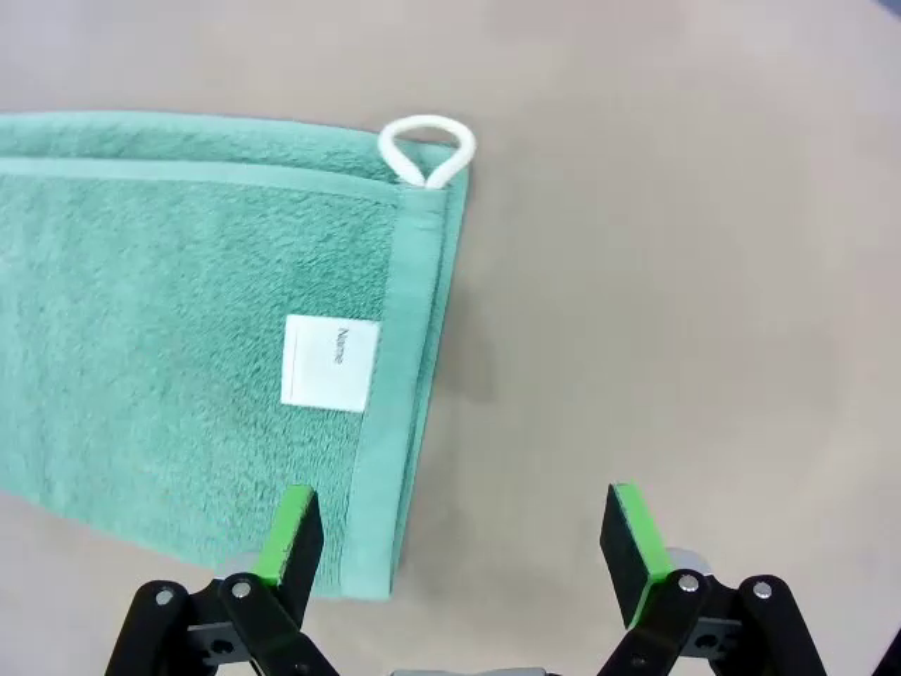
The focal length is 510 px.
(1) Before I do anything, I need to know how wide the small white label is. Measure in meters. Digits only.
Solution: 0.034
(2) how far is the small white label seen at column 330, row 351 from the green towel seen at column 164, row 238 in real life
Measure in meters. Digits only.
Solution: 0.081
